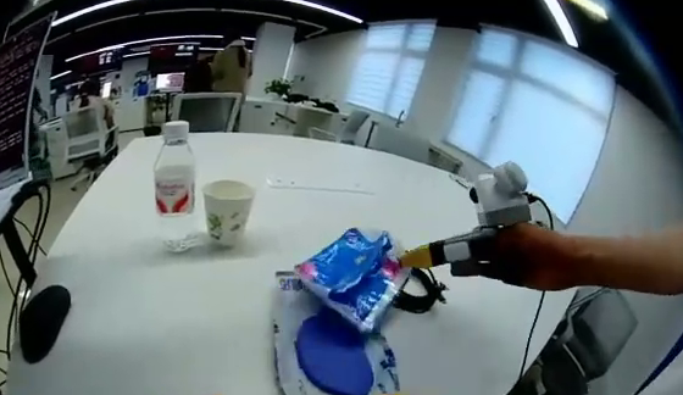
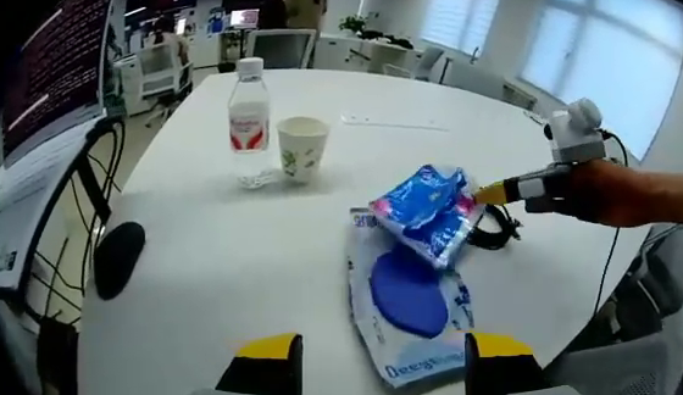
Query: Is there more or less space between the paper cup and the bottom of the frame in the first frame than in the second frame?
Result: Less.
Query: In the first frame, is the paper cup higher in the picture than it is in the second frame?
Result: No.
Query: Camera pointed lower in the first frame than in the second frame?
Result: No.
